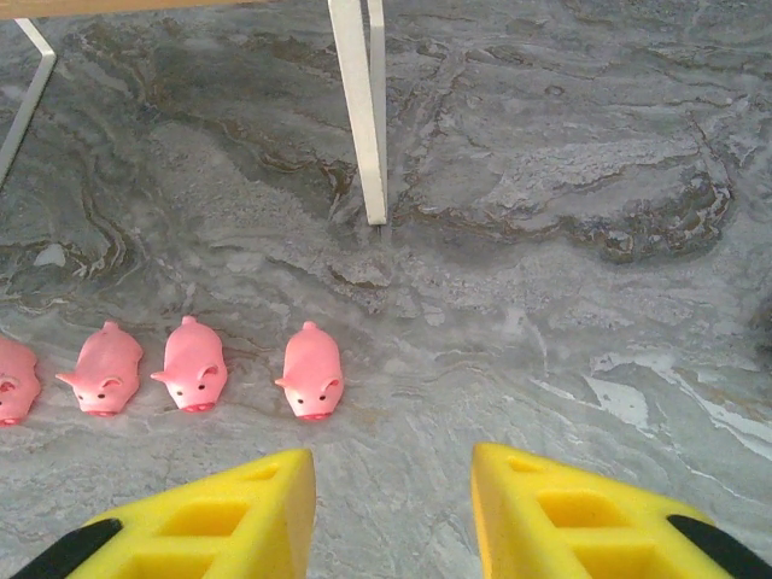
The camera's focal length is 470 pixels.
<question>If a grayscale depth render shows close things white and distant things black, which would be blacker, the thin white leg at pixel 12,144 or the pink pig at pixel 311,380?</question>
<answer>The thin white leg</answer>
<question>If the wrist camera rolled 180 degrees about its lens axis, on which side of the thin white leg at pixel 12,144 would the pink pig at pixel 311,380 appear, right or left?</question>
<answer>Left</answer>
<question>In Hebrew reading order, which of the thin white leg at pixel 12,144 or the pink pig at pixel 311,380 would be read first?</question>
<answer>The pink pig</answer>
